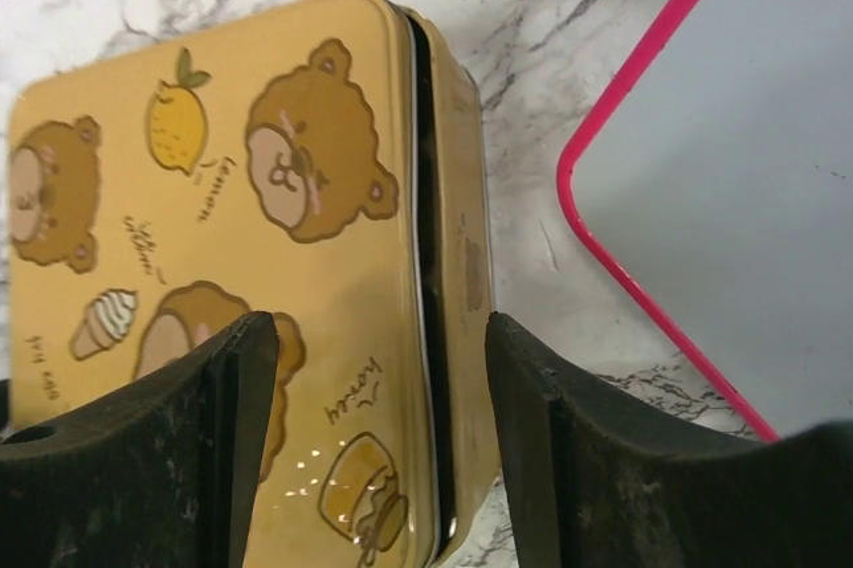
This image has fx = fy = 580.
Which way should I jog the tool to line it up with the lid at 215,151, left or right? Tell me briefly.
Pretty sure it's left.

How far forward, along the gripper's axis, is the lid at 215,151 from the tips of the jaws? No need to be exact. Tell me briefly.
About 0.07m.

